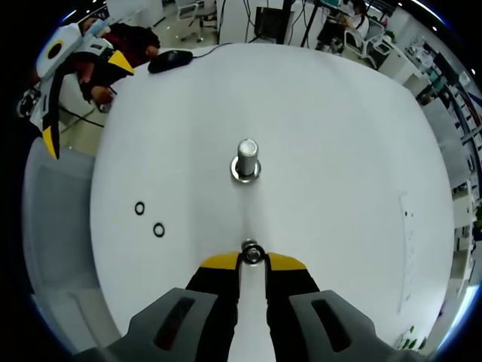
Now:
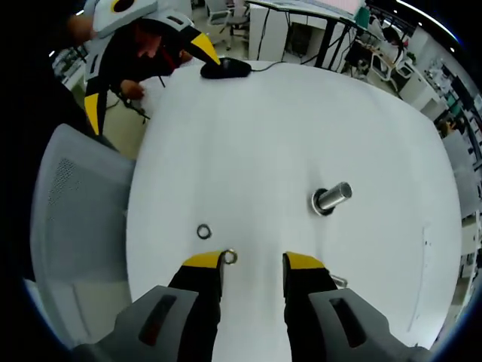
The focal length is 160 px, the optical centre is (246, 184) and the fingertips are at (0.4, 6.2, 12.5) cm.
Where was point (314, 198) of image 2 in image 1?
[236, 167]
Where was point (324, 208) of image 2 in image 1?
[245, 174]
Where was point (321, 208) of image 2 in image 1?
[242, 175]
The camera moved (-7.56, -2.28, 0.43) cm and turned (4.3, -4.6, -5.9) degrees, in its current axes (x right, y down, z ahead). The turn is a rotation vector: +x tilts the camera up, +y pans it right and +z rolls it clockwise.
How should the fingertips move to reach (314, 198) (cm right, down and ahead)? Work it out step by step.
In image 1: (236, 167)
Lens distortion: small
With the camera's turn undone = (236, 167) rotated by (-4.3, 4.6, 5.9) degrees = (250, 179)
Parallax in x = 250 - 314 = -64 px
Pixels from centre = 250 - 246 = 4 px
Depth = (focal length * move right - pixels from centre * move ahead) / parallax = (160 * (-7.56) - 4 * 0.43) / (-64) = (-1209.6 - 1.72) / (-64) = -1211.32 / (-64) = 18.9 cm
Right of the camera ~ 8.6 cm
Down from the camera ~ 1.8 cm
From the fingertips = (right, down, depth) - fingertips = (8.6, 1.8, 18.9) - (0.4, 6.2, 12.5) = (8.2, -4.4, 6.4) cm
Between the fingers? no
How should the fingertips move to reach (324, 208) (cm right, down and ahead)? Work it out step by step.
In image 1: (245, 174)
Lens distortion: too large to triangulate
Depth ~ 17.1 cm
Right of the camera ~ 9.1 cm
Down from the camera ~ 2.8 cm
From the fingertips = (right, down, depth) - fingertips = (9.1, 2.8, 17.1) - (0.4, 6.2, 12.5) = (8.7, -3.4, 4.6) cm
Between the fingers? no
